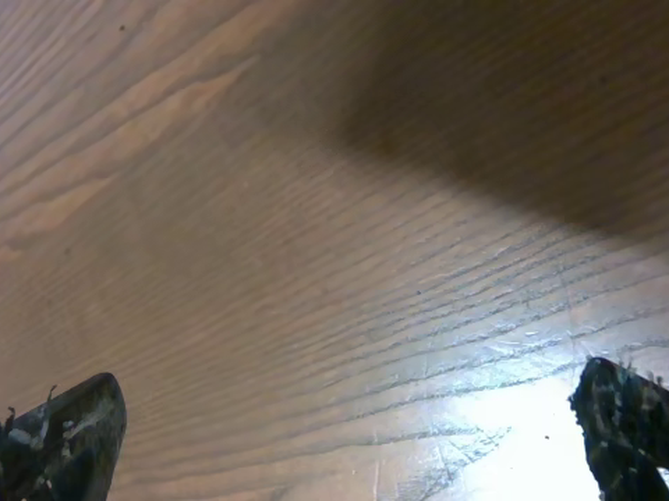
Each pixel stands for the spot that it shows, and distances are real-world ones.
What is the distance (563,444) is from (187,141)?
0.202 meters

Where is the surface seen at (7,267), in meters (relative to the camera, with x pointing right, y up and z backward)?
(-0.205, -0.011, -0.282)

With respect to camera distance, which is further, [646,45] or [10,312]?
[10,312]

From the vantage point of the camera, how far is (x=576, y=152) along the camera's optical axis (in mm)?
150

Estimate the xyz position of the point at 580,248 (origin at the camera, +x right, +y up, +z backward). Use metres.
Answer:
(0.084, 0.001, -0.153)

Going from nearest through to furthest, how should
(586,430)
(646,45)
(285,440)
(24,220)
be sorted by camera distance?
(586,430), (646,45), (285,440), (24,220)

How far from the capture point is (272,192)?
19.9cm

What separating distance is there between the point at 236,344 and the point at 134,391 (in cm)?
7.9

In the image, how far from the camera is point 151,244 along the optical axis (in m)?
0.231

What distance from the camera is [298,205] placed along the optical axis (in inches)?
7.63

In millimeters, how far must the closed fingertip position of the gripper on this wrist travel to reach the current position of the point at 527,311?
97

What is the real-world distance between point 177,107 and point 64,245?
0.368 ft

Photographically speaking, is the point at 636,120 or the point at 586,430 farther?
the point at 636,120

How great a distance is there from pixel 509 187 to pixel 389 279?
5.7 cm

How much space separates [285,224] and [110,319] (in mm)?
125

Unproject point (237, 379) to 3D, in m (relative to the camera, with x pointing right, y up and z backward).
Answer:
(-0.047, -0.062, -0.219)

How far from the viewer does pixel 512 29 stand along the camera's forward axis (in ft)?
0.501

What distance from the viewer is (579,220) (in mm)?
152

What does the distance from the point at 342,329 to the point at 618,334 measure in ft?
0.334

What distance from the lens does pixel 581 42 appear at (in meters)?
0.145

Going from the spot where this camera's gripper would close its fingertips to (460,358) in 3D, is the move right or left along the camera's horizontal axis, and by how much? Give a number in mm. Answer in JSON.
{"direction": "right", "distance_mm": 48}

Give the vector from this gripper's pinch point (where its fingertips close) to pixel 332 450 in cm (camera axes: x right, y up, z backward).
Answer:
(-0.1, -5.5, -10.8)

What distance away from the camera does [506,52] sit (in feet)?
0.506

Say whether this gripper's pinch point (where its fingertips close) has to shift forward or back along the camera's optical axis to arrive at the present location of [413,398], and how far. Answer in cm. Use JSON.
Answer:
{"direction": "forward", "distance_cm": 8.9}

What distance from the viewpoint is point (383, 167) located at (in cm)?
17.7

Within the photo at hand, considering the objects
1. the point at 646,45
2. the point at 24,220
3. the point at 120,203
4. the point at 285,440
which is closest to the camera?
the point at 646,45

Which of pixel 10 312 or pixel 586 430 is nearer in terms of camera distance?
pixel 586 430
